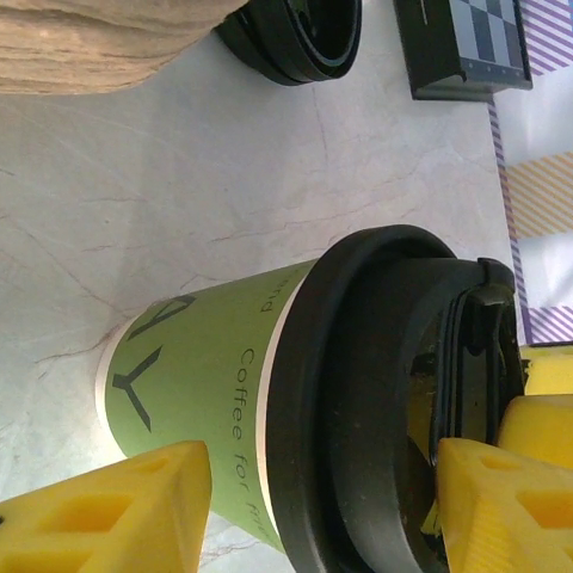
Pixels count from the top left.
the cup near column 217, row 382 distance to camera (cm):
11
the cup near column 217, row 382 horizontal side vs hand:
left
